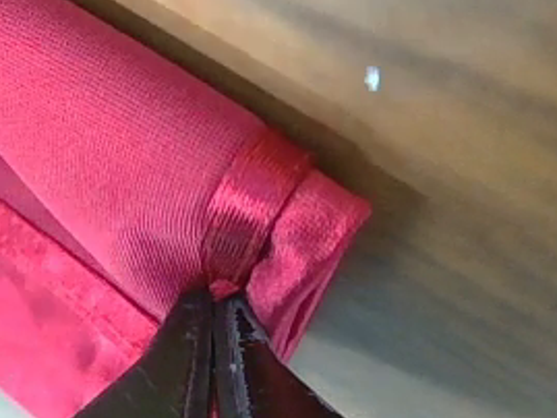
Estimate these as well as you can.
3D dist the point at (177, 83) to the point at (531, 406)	0.073 metres
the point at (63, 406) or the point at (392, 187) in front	The point at (392, 187)
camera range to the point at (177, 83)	0.120 metres
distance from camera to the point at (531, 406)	0.127 metres
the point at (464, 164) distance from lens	0.103 metres
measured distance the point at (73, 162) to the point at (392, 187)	0.053 metres
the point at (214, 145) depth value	0.118 metres
